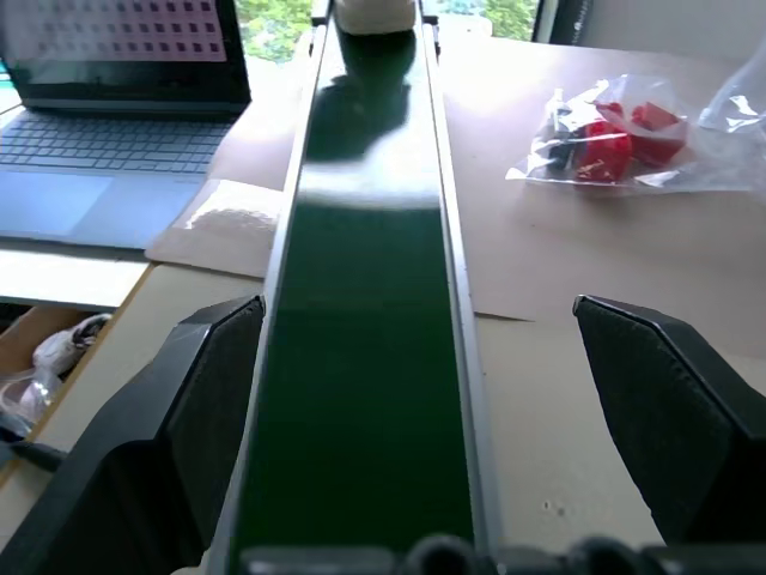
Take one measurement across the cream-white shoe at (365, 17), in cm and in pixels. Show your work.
Actual size ≈ 6.2 cm
Edges: (336, 17), (414, 17)
Size in pixels = 414 − 336 = 78 px
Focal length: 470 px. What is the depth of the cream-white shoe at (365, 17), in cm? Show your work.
Depth = focal length × actual size / size in pixels = 470 × 6.2 / 78 = 37.4 cm
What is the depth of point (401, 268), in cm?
21.5
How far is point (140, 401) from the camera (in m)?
0.063
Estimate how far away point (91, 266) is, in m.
0.397
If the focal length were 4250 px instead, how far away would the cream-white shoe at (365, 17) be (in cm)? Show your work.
Depth = focal length × actual size / size in pixels = 4250 × 6.2 / 78 = 337.8 cm
